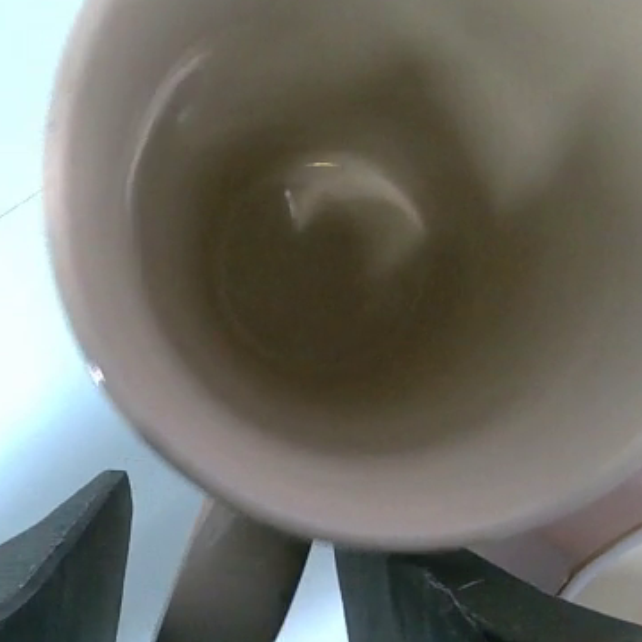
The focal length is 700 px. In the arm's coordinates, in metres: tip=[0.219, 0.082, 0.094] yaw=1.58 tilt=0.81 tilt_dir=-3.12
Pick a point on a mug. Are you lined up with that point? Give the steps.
Mug: pixel (412, 245)
Where the gripper would land if it went straight down: (229, 486)
Gap right in the picture: about 0.051 m
Gap up in the picture: about 0.058 m
Picture right, in the arm's axes = (cos(yaw), sin(yaw)) = (cos(1.58), sin(1.58)) = (-0.009, 1.000)
Picture up, in the arm's axes = (-sin(yaw), cos(yaw)) = (-1.000, -0.009)
Move = gap right * picture right + gap up * picture up = 0.051 * (-0.009, 1.000) + 0.058 * (-1.000, -0.009) = (-0.058, 0.050) m
Target = tip + move = (0.219, 0.082) + (-0.058, 0.050) = (0.161, 0.132) m
Distance to move = sqrt((-0.058)^2 + 0.050^2) = 0.077 m
Lined up (within 0.02 m)? 0.077 >= 0.02, so no
